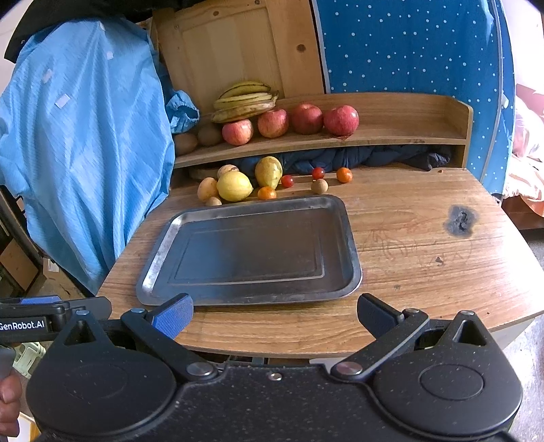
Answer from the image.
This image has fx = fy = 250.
**Need to know if the wooden table located at <425, 245> is further from the camera than the wooden board located at <231, 51>. Write 1 for yes and 0 for no.**
0

**How far are the wooden table located at <425, 245> and the yellow lemon located at <234, 186> from each other? [cm] Write numbers in words.**
Thirty-three centimetres.

**Depth to the blue dotted panel located at <408, 44>, please. [cm] Write numbers in words.**
Thirty-seven centimetres.

**How far away does the point at <327, 317> sit from the point where this was shot? [cm] Write numbers in words.**
Twenty-seven centimetres.

**If you stretched a string from the blue dotted panel located at <408, 44> straight to the wooden board located at <231, 51>, how long would it be? [cm] Write numbers in words.**
Thirty-nine centimetres.

**At what distance from the camera does the point at <160, 339> appear? [cm] Write numbers in words.**
Seven centimetres.

**Estimate depth: the blue garment located at <85, 136>. [cm] Write numbers in words.**
Thirty-four centimetres.

